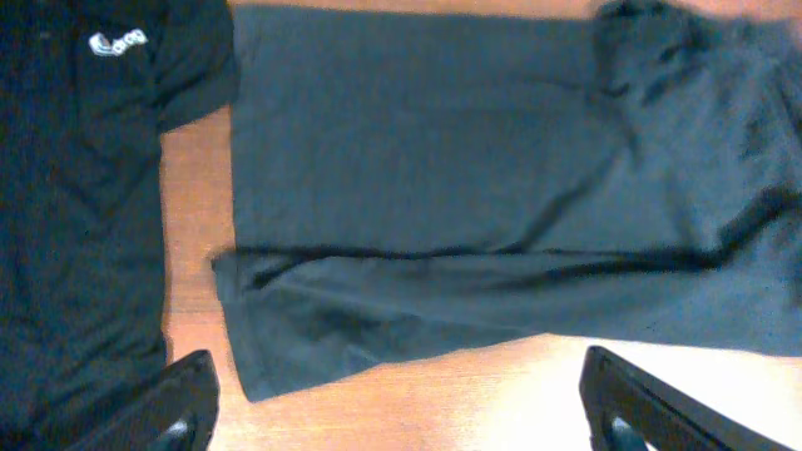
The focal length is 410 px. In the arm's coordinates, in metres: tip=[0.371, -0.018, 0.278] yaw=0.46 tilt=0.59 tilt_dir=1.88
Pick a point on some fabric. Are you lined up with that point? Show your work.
Fabric: at (90, 104)
Going straight down, the gripper lands at: (368, 303)
Gap right in the image ~ -0.247 m
Gap up in the image ~ 0.169 m
Image right, in the arm's axes = (cos(yaw), sin(yaw)) = (cos(0.46), sin(0.46)) = (0.896, 0.444)
Image up, in the arm's axes = (-sin(yaw), cos(yaw)) = (-0.444, 0.896)
Move = gap right * image right + gap up * image up = -0.247 * (0.896, 0.444) + 0.169 * (-0.444, 0.896) = (-0.296, 0.042) m
Target = tip + move = (0.371, -0.018) + (-0.296, 0.042) = (0.075, 0.024) m
Distance to move = sqrt((-0.296)**2 + 0.042**2) = 0.299 m
Lined up (within 0.02 m)? 0.299 >= 0.02, so no
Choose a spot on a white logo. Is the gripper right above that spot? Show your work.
White logo: at (104, 49)
Going straight down, the gripper lands at: (368, 303)
Gap right in the image ~ -0.239 m
Gap up in the image ~ 0.220 m
Image right, in the arm's axes = (cos(yaw), sin(yaw)) = (cos(0.46), sin(0.46)) = (0.896, 0.444)
Image up, in the arm's axes = (-sin(yaw), cos(yaw)) = (-0.444, 0.896)
Move = gap right * image right + gap up * image up = -0.239 * (0.896, 0.444) + 0.220 * (-0.444, 0.896) = (-0.312, 0.091) m
Target = tip + move = (0.371, -0.018) + (-0.312, 0.091) = (0.059, 0.073) m
Distance to move = sqrt((-0.312)**2 + 0.091**2) = 0.325 m
Lined up (within 0.02 m)? 0.325 >= 0.02, so no
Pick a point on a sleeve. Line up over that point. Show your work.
Sleeve: at (193, 64)
Going straight down, the gripper lands at: (368, 303)
Gap right in the image ~ -0.164 m
Gap up in the image ~ 0.213 m
Image right, in the arm's axes = (cos(yaw), sin(yaw)) = (cos(0.46), sin(0.46)) = (0.896, 0.444)
Image up, in the arm's axes = (-sin(yaw), cos(yaw)) = (-0.444, 0.896)
Move = gap right * image right + gap up * image up = -0.164 * (0.896, 0.444) + 0.213 * (-0.444, 0.896) = (-0.242, 0.118) m
Target = tip + move = (0.371, -0.018) + (-0.242, 0.118) = (0.129, 0.100) m
Distance to move = sqrt((-0.242)**2 + 0.118**2) = 0.269 m
Lined up already (within 0.02 m)? 0.269 >= 0.02, so no
